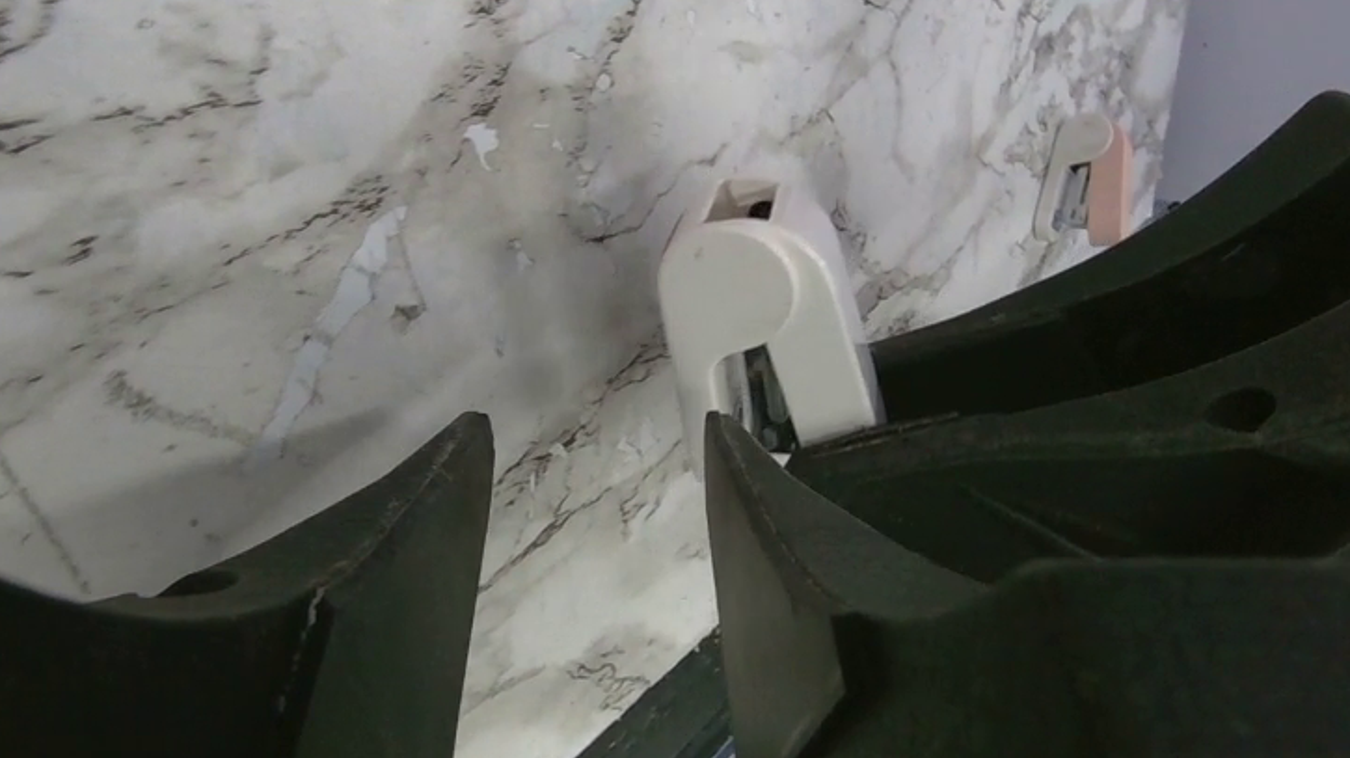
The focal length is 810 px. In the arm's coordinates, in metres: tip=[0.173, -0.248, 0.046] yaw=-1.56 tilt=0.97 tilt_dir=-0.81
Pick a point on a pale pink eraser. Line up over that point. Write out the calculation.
Pale pink eraser: at (1112, 168)
Where the gripper would land: (476, 384)
Gap right in the picture ≈ 0.366 m
Gap up in the picture ≈ 0.027 m
Picture right, in the arm's axes = (cos(yaw), sin(yaw)) = (cos(-1.56), sin(-1.56)) = (0.011, -1.000)
Picture up, in the arm's axes = (-sin(yaw), cos(yaw)) = (1.000, 0.011)
Move = gap right × picture right + gap up × picture up = 0.366 × (0.011, -1.000) + 0.027 × (1.000, 0.011) = (0.031, -0.366) m
Goal = tip + move = (0.173, -0.248) + (0.031, -0.366) = (0.204, -0.614) m
Length of the move = √(0.031² + (-0.366)²) = 0.367 m
Lined up before the move (within 0.02 m)? 0.367 ≥ 0.02, so no
